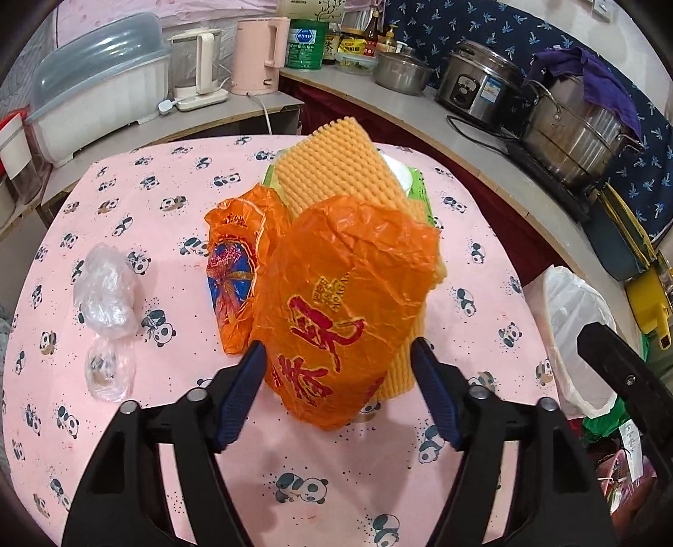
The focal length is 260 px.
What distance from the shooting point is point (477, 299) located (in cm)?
25.1

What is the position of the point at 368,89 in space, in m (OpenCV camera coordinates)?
(0.085, -0.500, 0.576)

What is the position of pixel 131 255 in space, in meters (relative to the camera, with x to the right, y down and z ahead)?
(-0.216, -0.018, 0.209)

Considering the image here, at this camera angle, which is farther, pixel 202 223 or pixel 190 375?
pixel 202 223

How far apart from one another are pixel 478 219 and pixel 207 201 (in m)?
0.36

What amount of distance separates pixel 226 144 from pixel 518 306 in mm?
472

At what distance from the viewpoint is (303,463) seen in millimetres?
142

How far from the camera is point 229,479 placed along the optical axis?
0.12 meters

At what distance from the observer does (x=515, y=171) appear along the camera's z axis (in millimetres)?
460

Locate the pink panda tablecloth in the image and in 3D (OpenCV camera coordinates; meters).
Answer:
[168,202], at (-0.206, -0.086, 0.260)

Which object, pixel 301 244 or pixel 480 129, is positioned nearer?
pixel 301 244

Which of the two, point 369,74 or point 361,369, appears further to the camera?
point 369,74

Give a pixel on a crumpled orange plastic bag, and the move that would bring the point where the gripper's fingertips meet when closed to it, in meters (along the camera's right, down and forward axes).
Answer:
(337,303), offset (0.000, -0.023, -0.031)

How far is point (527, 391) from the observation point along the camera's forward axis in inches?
7.54

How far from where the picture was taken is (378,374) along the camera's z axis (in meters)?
0.11

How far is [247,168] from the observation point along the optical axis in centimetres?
31.6

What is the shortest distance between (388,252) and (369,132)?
1.929 ft

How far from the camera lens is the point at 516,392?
19.1 centimetres

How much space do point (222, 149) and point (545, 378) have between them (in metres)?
0.53
